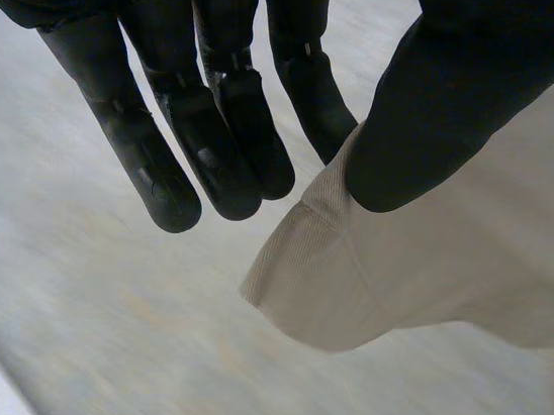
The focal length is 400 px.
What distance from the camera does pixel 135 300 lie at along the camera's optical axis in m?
0.627

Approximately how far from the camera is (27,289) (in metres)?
0.660

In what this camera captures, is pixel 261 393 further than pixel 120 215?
No

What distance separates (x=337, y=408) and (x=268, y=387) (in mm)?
101

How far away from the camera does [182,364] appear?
589 millimetres

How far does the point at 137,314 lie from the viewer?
0.620m

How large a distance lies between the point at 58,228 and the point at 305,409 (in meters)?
0.506

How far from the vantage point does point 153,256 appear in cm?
64.3

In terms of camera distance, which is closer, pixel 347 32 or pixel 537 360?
pixel 537 360

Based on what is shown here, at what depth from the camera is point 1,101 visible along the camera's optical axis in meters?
0.780

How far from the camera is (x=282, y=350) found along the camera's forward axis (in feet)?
1.885

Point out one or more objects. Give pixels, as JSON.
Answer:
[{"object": "beige garment", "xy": [460, 267]}]

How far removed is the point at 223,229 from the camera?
640 mm

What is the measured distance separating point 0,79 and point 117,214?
0.406 meters

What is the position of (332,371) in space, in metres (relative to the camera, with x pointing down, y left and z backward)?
(0.234, -0.079, -0.557)

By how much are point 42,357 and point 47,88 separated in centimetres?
50.0

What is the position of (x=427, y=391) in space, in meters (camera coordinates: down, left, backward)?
(0.253, -0.206, -0.533)
